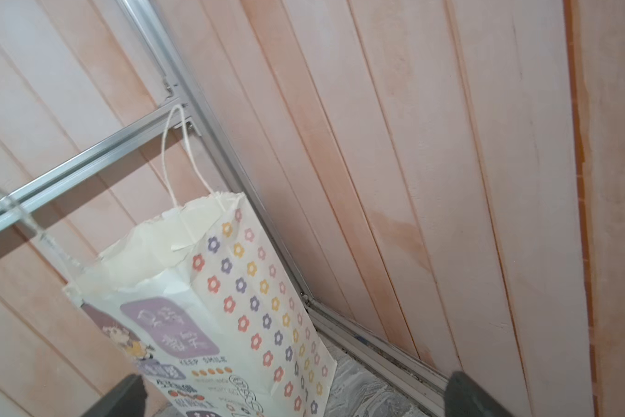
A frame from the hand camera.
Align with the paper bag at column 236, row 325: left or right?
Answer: left
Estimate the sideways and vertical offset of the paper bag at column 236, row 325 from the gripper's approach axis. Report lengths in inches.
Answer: left 2, down 5
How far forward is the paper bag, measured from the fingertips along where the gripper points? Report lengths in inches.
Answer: 6
